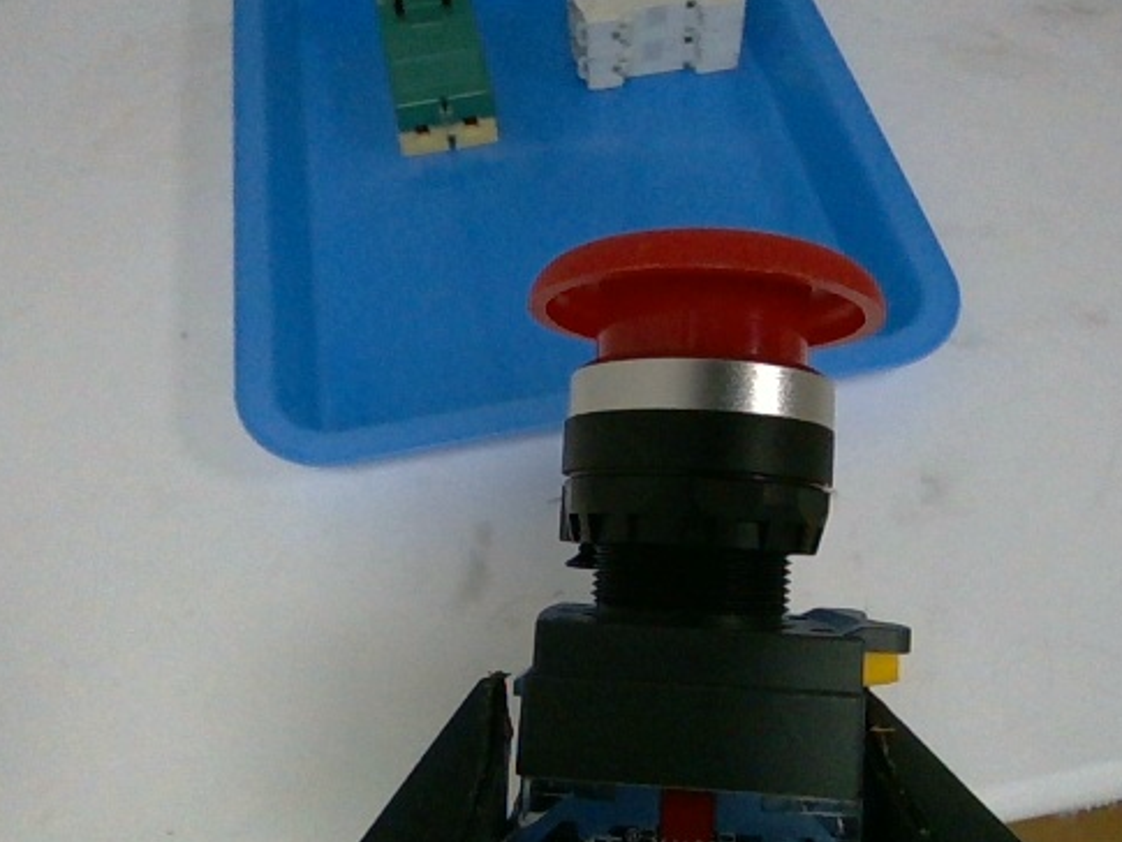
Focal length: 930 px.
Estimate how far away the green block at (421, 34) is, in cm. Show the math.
True size ≈ 4.3 cm
Edge pixels: (381, 41), (477, 25)
Size in the image = √((477 − 381)² + (41 − 25)²) = 97 px
Depth = focal length × true size / size in the image = 930 × 4.3 / 97 = 41.2 cm
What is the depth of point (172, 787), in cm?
28.5
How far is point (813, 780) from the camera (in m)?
0.078
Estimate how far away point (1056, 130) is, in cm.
41.8
